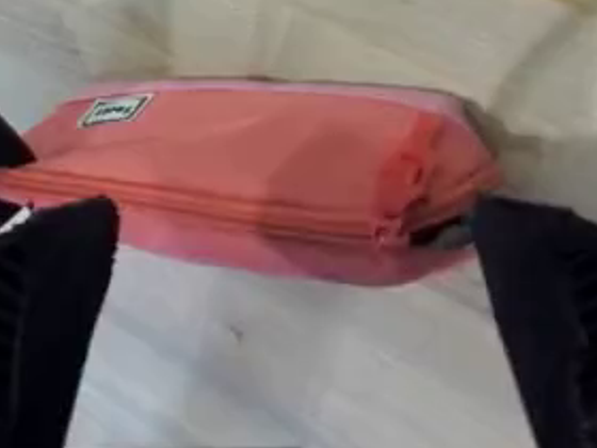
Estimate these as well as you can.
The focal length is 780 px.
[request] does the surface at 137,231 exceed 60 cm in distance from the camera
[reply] No
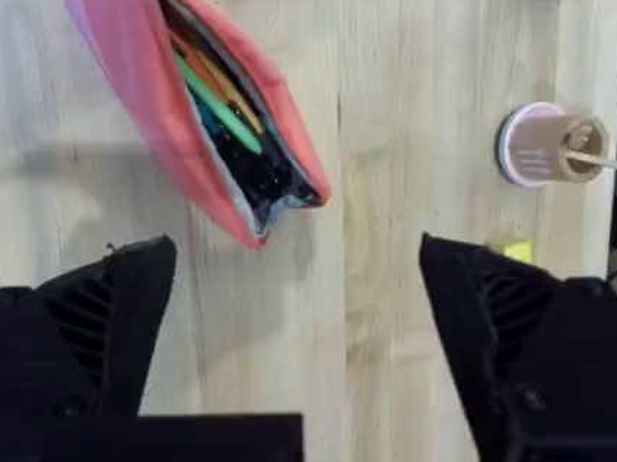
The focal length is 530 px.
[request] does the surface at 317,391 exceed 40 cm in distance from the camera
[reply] Yes
